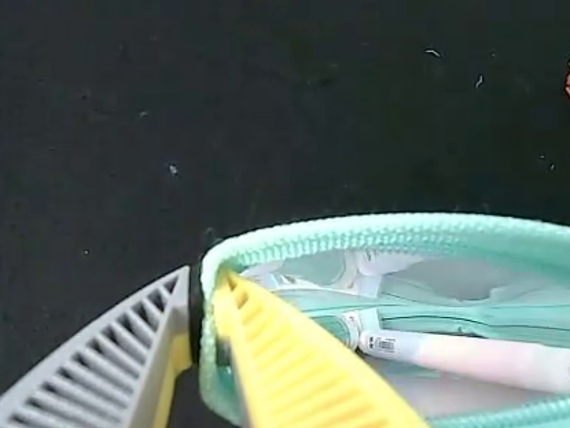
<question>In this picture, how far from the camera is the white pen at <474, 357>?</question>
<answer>About 19.1 cm.</answer>
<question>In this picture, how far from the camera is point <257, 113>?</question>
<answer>About 30.0 cm.</answer>
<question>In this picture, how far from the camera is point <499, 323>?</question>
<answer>About 19.6 cm.</answer>
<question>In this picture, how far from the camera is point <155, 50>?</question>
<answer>About 31.0 cm.</answer>
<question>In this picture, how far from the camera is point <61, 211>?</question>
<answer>About 28.7 cm.</answer>
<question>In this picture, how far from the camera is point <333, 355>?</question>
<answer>About 10.7 cm.</answer>
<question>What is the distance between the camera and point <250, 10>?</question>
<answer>About 31.4 cm.</answer>
